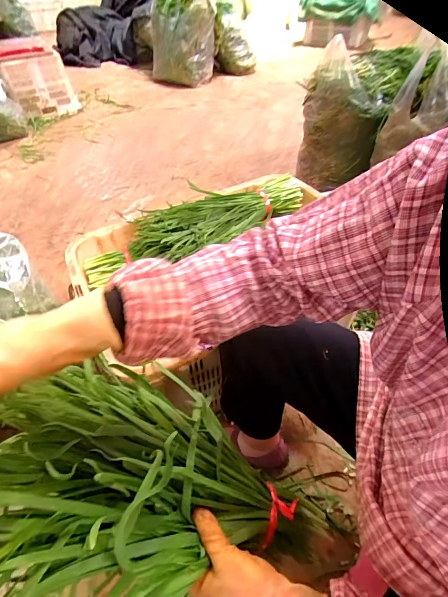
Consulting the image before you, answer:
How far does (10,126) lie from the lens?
1.964m

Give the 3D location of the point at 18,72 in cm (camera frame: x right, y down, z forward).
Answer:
(-122.9, -134.8, 206.5)

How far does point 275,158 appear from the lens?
176.7cm

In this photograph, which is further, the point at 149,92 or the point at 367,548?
the point at 149,92

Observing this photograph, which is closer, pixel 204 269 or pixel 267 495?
pixel 204 269

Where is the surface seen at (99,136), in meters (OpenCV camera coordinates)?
(-0.723, -0.938, 2.002)

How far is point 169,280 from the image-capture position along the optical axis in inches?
13.07

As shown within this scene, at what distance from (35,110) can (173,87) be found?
94.5cm

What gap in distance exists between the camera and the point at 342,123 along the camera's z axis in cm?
123.8

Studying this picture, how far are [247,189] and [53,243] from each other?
2.866 ft

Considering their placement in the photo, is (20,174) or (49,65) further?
(49,65)

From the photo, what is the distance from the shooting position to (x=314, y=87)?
1247mm

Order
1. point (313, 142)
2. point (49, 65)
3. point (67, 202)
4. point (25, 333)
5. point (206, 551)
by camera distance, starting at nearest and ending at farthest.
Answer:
point (25, 333) → point (206, 551) → point (313, 142) → point (67, 202) → point (49, 65)

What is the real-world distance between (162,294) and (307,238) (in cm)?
14.5

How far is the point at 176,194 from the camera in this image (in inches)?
59.91

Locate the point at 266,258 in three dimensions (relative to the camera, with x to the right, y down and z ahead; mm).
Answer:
(42, -40, 345)

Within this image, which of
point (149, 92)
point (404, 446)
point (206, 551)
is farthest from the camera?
point (149, 92)

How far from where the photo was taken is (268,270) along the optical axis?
33.8 centimetres

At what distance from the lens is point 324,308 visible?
0.353 metres

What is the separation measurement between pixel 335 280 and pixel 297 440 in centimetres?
67.3

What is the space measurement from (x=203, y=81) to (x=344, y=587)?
2.900 metres

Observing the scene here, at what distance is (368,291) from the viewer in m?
0.306

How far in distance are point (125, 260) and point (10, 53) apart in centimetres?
203.6
